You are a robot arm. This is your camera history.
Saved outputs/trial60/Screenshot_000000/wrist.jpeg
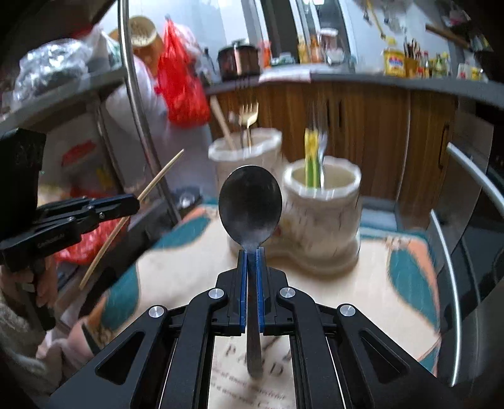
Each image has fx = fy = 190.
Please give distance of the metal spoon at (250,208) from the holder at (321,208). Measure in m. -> approx. 0.080 m
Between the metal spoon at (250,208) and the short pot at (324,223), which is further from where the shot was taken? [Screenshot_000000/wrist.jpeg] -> the short pot
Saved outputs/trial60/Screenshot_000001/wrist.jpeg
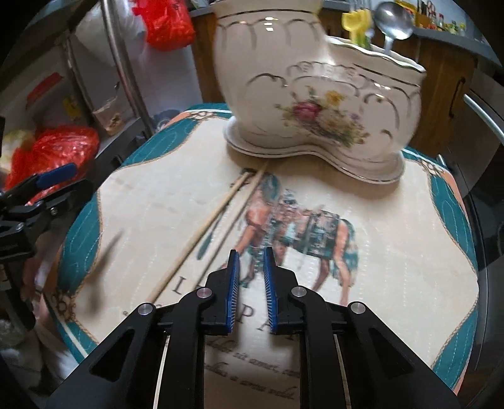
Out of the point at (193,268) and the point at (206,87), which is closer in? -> the point at (193,268)
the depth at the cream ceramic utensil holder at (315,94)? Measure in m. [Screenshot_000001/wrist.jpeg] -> approx. 0.111 m
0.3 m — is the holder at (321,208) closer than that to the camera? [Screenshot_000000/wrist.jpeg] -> yes
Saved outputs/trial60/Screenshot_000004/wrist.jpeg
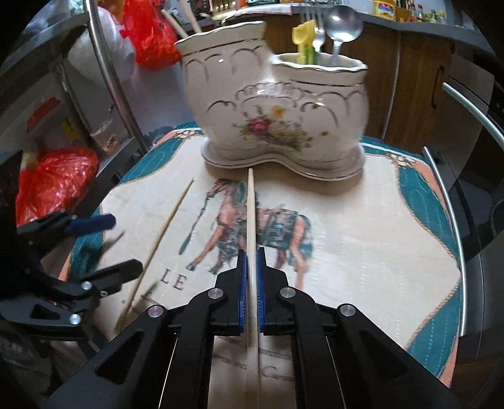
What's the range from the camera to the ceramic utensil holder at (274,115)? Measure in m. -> approx. 0.144 m
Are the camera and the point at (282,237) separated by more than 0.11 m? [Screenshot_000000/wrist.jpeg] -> yes
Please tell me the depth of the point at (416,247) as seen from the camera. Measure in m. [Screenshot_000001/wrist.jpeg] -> approx. 0.115 m
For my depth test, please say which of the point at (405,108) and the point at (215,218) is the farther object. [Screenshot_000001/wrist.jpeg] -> the point at (215,218)
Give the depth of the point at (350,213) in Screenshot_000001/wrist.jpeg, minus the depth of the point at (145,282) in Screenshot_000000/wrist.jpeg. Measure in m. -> -0.107 m
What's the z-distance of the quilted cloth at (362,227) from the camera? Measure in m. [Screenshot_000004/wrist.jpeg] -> approx. 0.151 m
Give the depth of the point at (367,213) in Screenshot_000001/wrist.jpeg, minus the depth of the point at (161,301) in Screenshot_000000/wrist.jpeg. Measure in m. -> -0.080 m
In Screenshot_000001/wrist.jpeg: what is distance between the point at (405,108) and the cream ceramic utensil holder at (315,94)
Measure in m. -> approx. 0.064 m
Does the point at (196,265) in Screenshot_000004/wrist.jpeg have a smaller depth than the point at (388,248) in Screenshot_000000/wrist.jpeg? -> yes
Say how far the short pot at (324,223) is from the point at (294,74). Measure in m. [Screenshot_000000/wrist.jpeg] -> approx. 0.911 m
